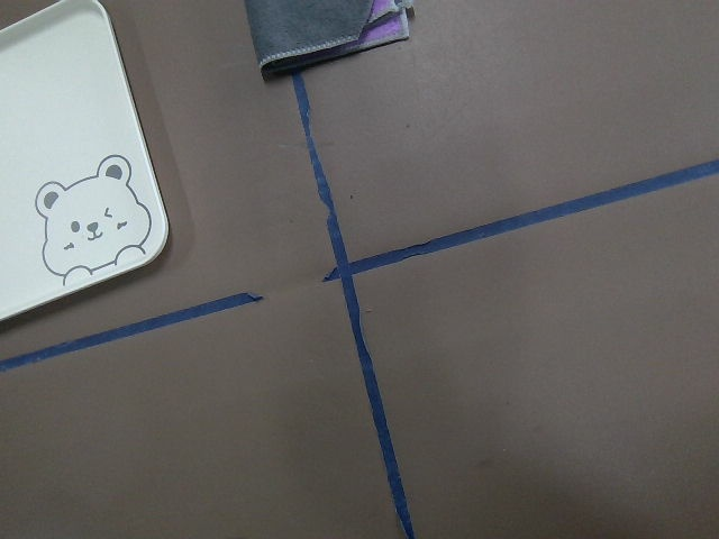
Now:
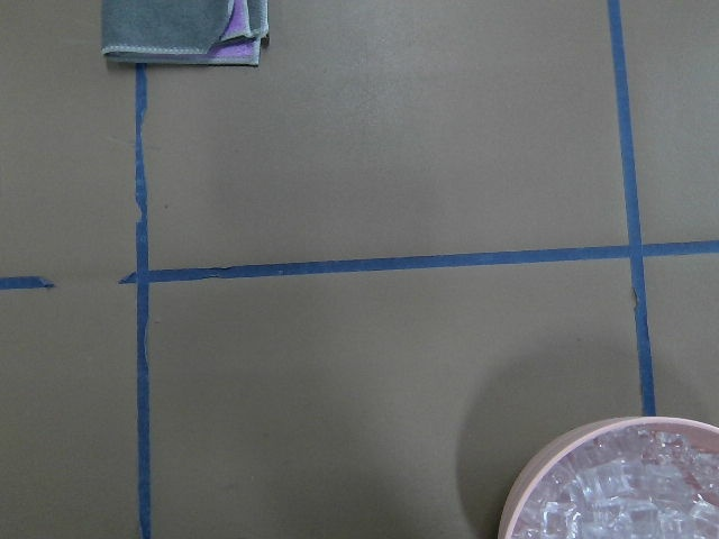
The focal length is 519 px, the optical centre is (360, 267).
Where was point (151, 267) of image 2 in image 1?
[350, 259]
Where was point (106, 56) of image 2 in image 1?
[263, 69]
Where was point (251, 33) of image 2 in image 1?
[396, 7]
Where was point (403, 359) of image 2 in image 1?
[638, 296]
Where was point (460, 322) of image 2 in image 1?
[692, 244]
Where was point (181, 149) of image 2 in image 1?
[353, 139]
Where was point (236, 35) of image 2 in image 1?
[383, 13]
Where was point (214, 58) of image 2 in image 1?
[364, 43]
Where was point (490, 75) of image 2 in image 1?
out of view
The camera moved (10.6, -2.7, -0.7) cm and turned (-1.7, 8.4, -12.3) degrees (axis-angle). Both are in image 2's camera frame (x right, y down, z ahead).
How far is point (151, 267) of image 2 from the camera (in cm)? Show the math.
Same point in image 1: (350, 259)
Lens distortion: small
Without the rotation = (350, 259) rotated by (1.7, -8.4, 12.3) degrees = (277, 233)
Parallax in x = 277 - 151 = 126 px
Pixels from centre = 277 - 360 = -83 px
Depth = (focal length * move right - pixels from centre * move ahead) / parallax = (519 * 10.6 - (-83) * (-0.7)) / 126 = (5501.4 - 58.1) / 126 = 5443.3 / 126 = 43.2 cm
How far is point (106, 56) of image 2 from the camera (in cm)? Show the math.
Same point in image 1: (263, 69)
Lens distortion: small
Without the rotation = (263, 69) rotated by (1.7, -8.4, 12.3) degrees = (229, 19)
Parallax in x = 229 - 106 = 123 px
Pixels from centre = 229 - 360 = -131 px
Depth = (focal length * move right - pixels from centre * move ahead) / parallax = (519 * 10.6 - (-131) * (-0.7)) / 123 = (5501.4 - 91.7) / 123 = 5409.7 / 123 = 44.0 cm
